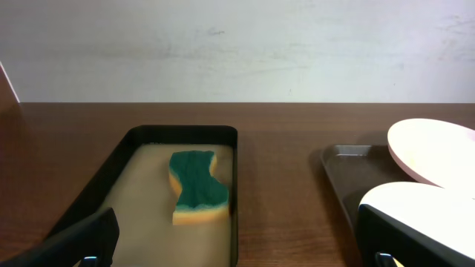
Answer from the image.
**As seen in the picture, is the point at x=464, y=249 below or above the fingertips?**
Below.

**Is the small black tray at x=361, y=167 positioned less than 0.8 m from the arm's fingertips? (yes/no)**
Yes.

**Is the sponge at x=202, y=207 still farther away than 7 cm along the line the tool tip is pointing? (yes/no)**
Yes.

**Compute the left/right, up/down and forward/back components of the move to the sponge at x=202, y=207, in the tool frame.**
Left: 42 mm / down: 127 mm / forward: 142 mm.

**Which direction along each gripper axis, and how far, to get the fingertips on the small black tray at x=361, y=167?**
Right: 202 mm / down: 151 mm / forward: 258 mm.

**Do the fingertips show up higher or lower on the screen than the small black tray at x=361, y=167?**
Lower.

